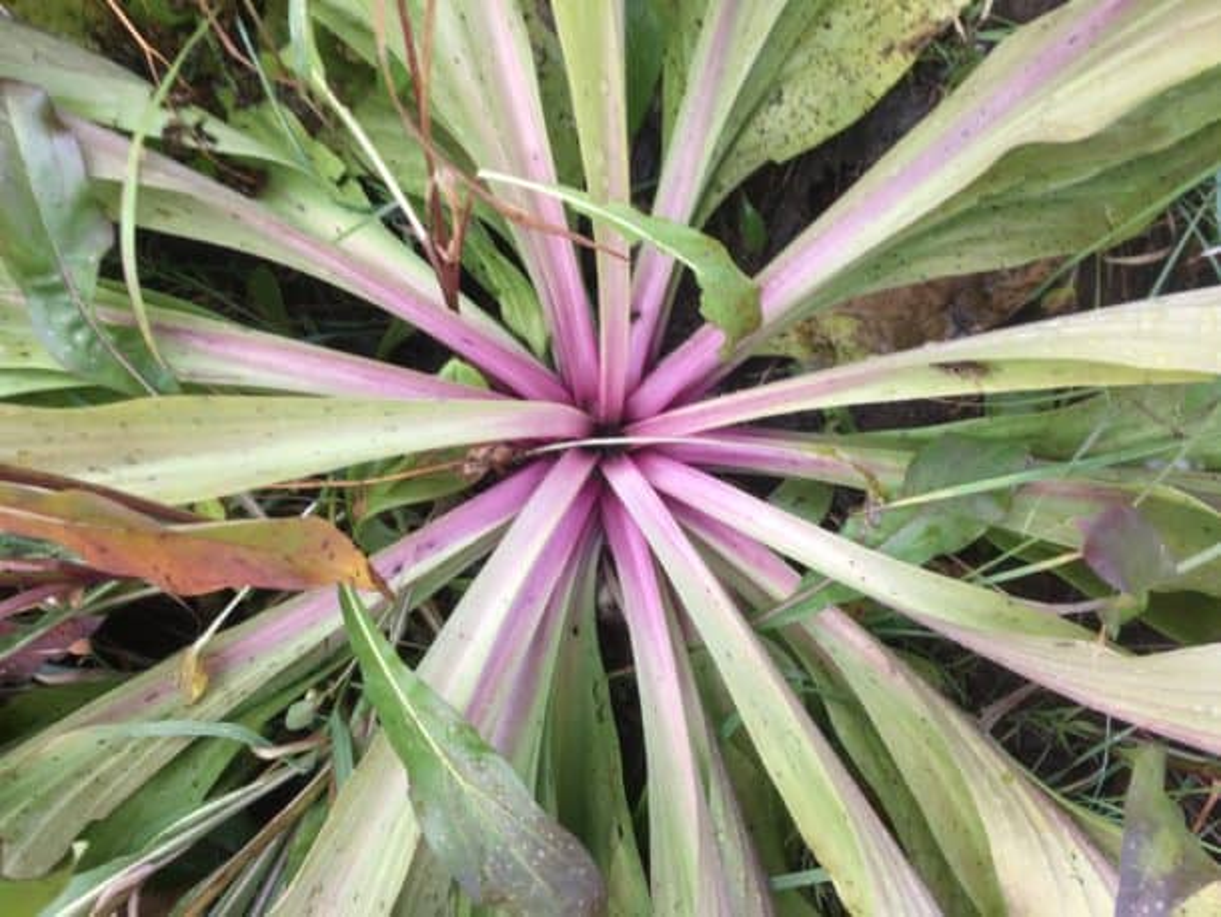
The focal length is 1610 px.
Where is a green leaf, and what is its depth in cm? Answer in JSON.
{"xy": [679, 245], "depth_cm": 33.1}
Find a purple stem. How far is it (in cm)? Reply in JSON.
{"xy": [329, 265], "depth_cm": 41.6}
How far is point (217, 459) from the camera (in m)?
0.355
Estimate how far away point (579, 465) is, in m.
0.422
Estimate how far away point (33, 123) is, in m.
0.374
